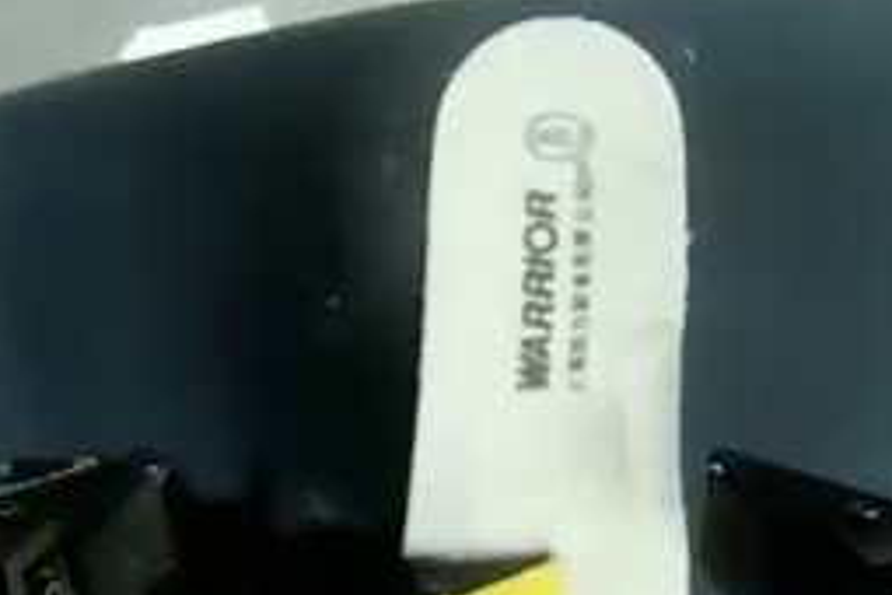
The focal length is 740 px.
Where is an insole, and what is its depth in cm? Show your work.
Position in the image: (561, 162)
Edge pixels: (421, 404), (676, 404)
Apparent span = 676 - 421 = 255 px
True span ~ 6.7 cm
Depth = focal length * true span / apparent span = 740 * 6.7 / 255 = 19.4 cm
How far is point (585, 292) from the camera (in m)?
0.185
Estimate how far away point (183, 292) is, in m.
0.393
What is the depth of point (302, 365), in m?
0.393
